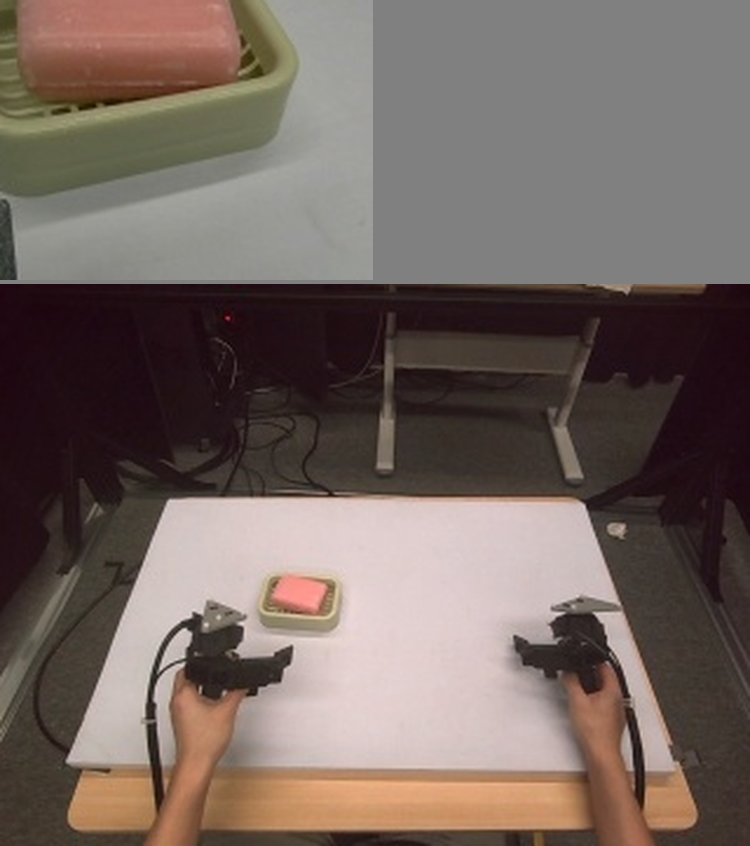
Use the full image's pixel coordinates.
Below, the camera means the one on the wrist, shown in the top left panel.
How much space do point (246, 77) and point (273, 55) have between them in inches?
0.69

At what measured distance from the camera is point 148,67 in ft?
0.611

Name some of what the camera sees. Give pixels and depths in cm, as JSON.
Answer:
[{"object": "soap dish", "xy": [116, 141], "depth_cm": 18.4}]

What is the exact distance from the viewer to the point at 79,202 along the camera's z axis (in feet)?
0.629

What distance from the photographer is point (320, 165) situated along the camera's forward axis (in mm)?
219

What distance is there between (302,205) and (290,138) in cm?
3.2

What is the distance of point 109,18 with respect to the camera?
187mm

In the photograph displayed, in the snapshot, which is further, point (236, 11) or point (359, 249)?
point (236, 11)

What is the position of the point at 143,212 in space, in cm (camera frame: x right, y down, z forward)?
(-1.6, 2.7, 19.3)

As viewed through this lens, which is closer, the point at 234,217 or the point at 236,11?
the point at 234,217

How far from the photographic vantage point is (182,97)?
0.186m

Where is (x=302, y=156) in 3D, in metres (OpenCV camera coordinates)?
(0.048, 0.007, 0.220)

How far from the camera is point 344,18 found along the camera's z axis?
27.9cm

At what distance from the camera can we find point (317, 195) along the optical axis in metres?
0.209

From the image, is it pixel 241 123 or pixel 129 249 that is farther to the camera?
pixel 241 123

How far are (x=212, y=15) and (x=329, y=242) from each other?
0.303 ft

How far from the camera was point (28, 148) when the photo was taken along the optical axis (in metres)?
0.172
